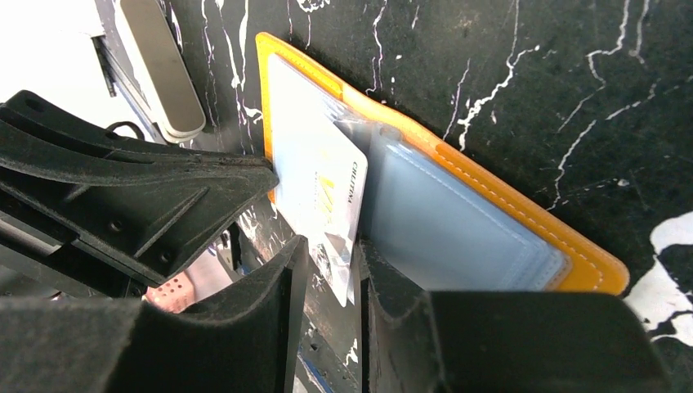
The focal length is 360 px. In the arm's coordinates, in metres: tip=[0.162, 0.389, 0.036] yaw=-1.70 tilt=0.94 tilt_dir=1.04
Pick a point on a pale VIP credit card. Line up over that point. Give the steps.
Pale VIP credit card: at (327, 192)
Spot straight below the gripper: (338, 237)
Offset right in the image ≈ -0.006 m
Offset up in the image ≈ 0.018 m
Image right, in the arm's axes = (cos(yaw), sin(yaw)) = (cos(-1.70), sin(-1.70)) = (-0.129, -0.992)
Image up, in the arm's axes = (-sin(yaw), cos(yaw)) = (0.992, -0.129)
Move = offset right × image right + offset up × image up = -0.006 × (-0.129, -0.992) + 0.018 × (0.992, -0.129) = (0.019, 0.004) m
New position = tip + move = (0.162, 0.389) + (0.019, 0.004) = (0.181, 0.393) m
Distance to move = √(0.019² + 0.004²) = 0.019 m
Lined up before the move (within 0.02 m)? 0.019 < 0.02, so yes
